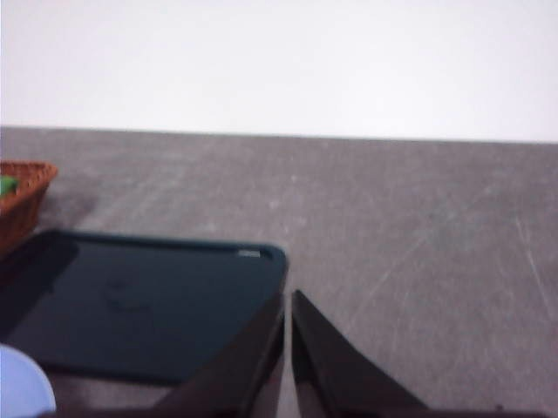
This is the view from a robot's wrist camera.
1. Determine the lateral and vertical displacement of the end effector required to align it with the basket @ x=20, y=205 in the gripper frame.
Left by 26.0 cm, down by 6.5 cm
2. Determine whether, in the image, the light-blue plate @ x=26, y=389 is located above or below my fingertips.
Below
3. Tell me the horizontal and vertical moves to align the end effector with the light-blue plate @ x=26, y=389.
Left by 16.0 cm, down by 11.9 cm
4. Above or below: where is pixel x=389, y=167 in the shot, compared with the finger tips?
Above
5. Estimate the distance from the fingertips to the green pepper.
Around 38.6 cm
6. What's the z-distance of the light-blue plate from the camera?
Around 24.0 cm
